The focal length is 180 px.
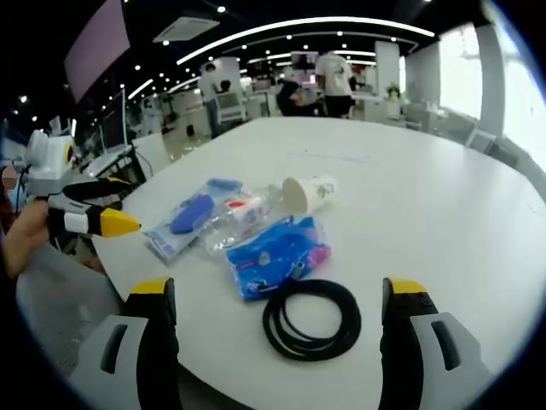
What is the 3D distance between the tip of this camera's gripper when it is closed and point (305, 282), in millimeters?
84

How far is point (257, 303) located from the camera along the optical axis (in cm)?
19.1

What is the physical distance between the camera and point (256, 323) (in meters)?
0.170

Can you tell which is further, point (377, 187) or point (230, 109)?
point (230, 109)

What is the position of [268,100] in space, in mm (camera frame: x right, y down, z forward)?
(-164, -2041, 3250)

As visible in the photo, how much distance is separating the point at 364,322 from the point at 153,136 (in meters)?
2.336

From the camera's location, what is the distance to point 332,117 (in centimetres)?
246.8

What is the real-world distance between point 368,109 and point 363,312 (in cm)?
302.6

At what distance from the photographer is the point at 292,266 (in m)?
0.212

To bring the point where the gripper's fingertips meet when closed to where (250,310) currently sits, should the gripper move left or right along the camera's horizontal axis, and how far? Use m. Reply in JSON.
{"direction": "left", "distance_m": 0.042}

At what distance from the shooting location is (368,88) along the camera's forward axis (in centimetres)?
384.0

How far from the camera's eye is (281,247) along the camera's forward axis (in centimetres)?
23.0

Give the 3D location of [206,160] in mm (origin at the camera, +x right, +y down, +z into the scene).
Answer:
(-249, -147, 596)

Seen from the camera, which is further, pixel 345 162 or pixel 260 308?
pixel 345 162

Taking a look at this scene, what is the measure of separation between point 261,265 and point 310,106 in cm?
253.1

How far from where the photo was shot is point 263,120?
1.090 m

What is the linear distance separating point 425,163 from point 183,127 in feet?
16.078

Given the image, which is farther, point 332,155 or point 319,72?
point 319,72

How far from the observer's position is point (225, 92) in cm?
251.4

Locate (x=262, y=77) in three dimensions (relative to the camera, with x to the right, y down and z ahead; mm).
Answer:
(-267, -2355, 2844)

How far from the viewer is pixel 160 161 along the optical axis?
5.923 feet

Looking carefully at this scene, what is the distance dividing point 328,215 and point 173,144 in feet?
14.963

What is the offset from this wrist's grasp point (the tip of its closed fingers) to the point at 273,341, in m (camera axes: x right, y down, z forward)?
(-0.014, 0.087, 0.017)

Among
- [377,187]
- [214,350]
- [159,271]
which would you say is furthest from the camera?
[377,187]

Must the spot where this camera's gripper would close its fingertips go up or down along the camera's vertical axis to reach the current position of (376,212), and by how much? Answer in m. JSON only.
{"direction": "up", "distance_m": 0.036}

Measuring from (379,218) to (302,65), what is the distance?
10.815ft

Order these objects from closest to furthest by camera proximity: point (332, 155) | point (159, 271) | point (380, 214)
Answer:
1. point (159, 271)
2. point (380, 214)
3. point (332, 155)
